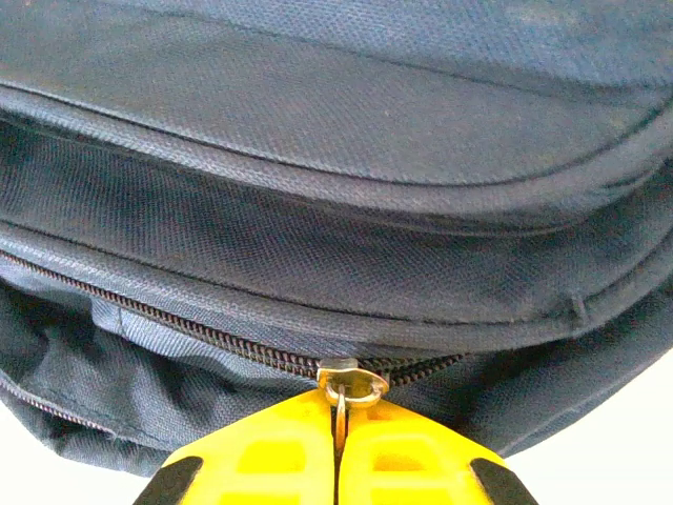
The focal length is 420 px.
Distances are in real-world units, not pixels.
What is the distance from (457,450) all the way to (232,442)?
0.121ft

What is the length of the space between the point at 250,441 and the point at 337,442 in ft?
0.048

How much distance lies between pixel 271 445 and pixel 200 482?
15 mm

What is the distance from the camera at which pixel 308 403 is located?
83mm

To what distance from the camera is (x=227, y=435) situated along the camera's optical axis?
0.070 meters

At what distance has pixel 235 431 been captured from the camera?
0.072m

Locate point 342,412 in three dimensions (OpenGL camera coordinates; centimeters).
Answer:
(0.1, -2.9, -7.7)

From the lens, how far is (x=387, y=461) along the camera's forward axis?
0.069 m

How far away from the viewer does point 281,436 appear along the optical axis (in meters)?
0.071

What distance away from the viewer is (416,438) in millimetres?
71

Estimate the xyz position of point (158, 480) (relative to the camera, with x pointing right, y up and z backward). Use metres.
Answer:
(-0.025, -0.032, -0.058)

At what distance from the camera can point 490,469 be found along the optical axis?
0.061 metres

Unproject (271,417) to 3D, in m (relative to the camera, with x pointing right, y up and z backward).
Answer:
(-0.012, -0.030, -0.077)

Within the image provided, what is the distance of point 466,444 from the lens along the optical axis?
6.8cm

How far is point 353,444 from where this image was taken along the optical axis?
0.067m
